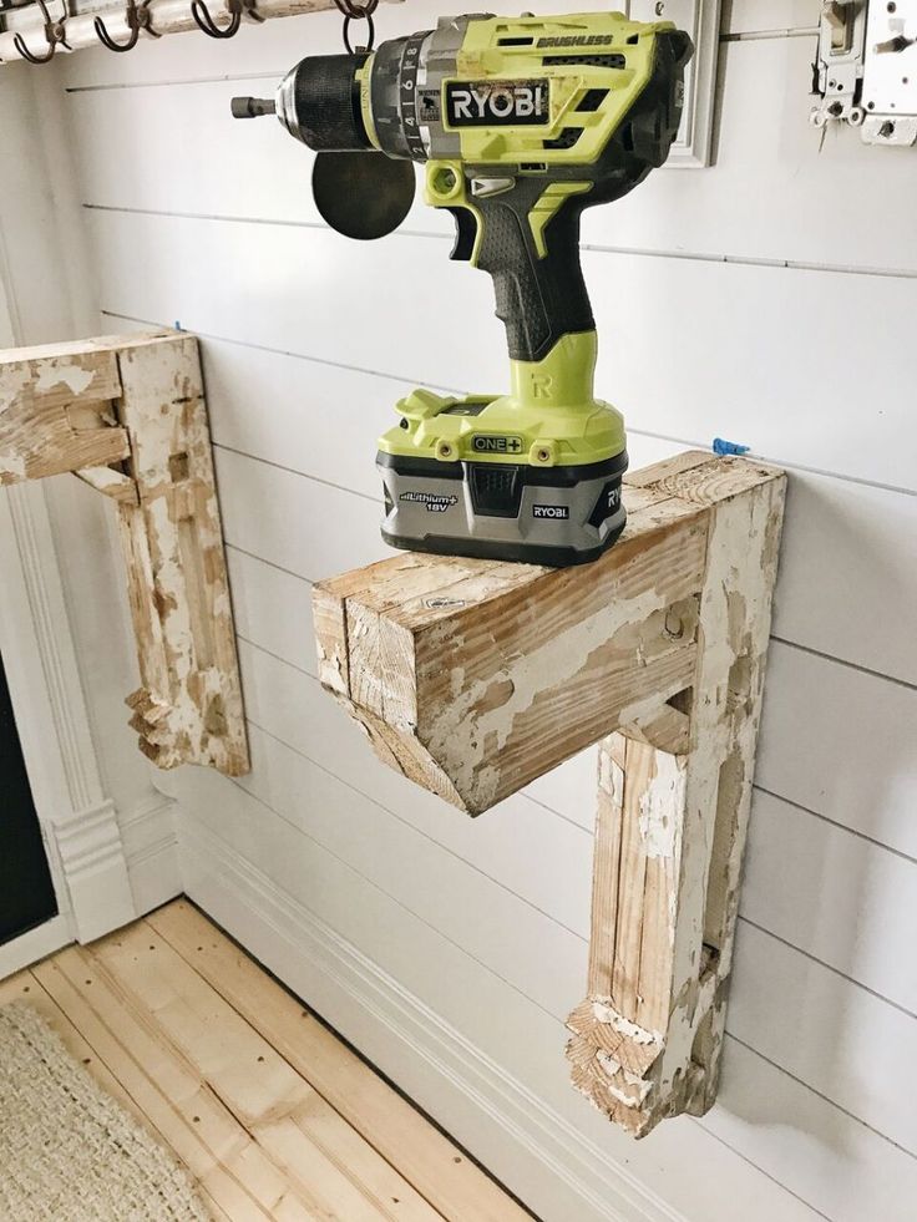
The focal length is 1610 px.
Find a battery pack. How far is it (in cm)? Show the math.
Pixel: (503, 508)
Edge pixels: (386, 503), (623, 513)
Apparent size = √((623 - 386)² + (513 - 503)²) = 237 px
True size ≈ 10.8 cm
Distance = focal length × true size / apparent size = 1610 × 10.8 / 237 = 73.4 cm
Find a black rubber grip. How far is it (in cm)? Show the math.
Pixel: (531, 275)
Edge pixels: (518, 182), (546, 355)
Apparent size = √((546 - 518)² + (355 - 182)²) = 175 px
True size ≈ 8.0 cm
Distance = focal length × true size / apparent size = 1610 × 8.0 / 175 = 73.6 cm
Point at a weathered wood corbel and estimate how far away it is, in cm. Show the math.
Pixel: (583, 686)
Edge pixels: (558, 572), (688, 1110)
Apparent size = √((688 - 558)² + (1110 - 572)²) = 553 px
True size ≈ 28.1 cm
Distance = focal length × true size / apparent size = 1610 × 28.1 / 553 = 81.8 cm
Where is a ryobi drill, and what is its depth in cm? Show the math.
Pixel: (510, 226)
Edge pixels: (487, 16), (513, 558)
Apparent size = √((513 - 487)² + (558 - 16)²) = 543 px
True size ≈ 24.5 cm
Distance = focal length × true size / apparent size = 1610 × 24.5 / 543 = 72.6 cm
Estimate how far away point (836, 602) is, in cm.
84.6
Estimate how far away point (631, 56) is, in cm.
67.4
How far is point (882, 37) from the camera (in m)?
0.715
